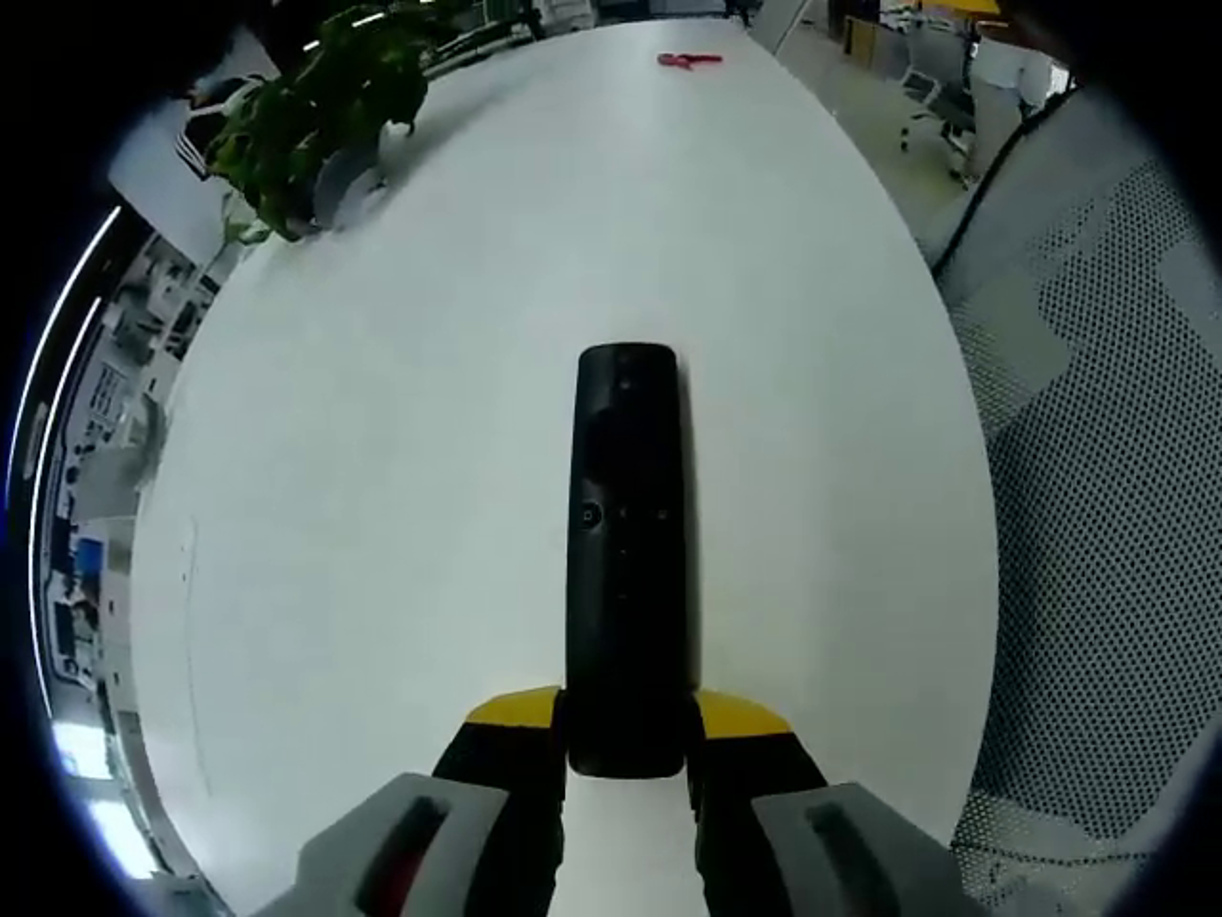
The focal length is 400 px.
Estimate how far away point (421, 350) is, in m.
0.189
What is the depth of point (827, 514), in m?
0.132
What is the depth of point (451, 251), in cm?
21.3
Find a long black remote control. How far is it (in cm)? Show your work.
Position in the image: (625, 629)
Endpoints: (568, 561), (686, 561)
Apparent size = 686 - 568 = 118 px
True size ≈ 3.6 cm
Distance = focal length × true size / apparent size = 400 × 3.6 / 118 = 12.2 cm
